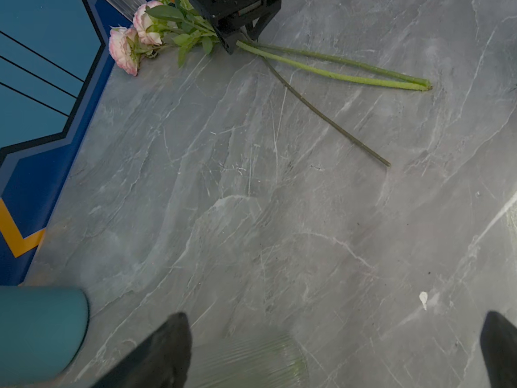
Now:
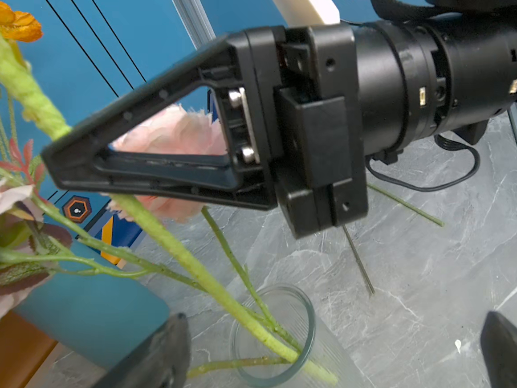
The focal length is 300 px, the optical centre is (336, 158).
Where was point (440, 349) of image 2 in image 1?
[400, 307]
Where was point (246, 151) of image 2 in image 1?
out of view
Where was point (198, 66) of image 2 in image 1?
moved
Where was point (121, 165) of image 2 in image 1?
moved
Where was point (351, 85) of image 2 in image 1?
moved
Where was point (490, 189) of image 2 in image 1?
[471, 57]
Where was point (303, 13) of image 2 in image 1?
out of view
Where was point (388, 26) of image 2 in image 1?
moved
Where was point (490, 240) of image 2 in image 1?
[470, 138]
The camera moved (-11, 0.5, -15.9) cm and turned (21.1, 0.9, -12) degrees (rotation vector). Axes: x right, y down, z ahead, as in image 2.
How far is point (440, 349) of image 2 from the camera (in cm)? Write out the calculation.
Match in image 1: (400, 307)
Lens distortion: small, but non-square pixels can throw off triangulation
Depth by eye ≈ 36.5 cm
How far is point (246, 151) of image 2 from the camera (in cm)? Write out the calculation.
Match in image 1: out of view, so can't triangulate
Depth by eye ≈ 11.5 cm
